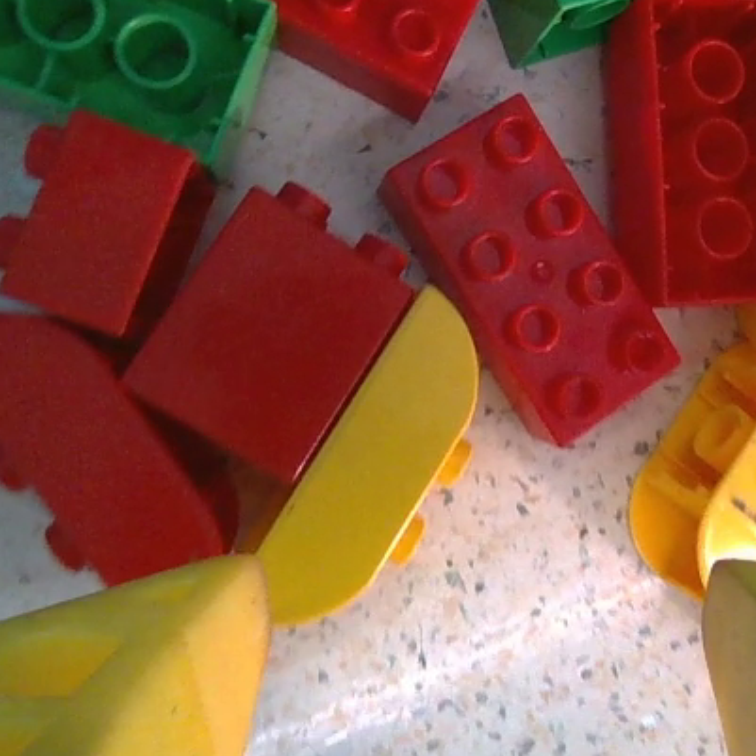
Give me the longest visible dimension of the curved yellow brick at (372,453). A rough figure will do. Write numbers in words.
two inches

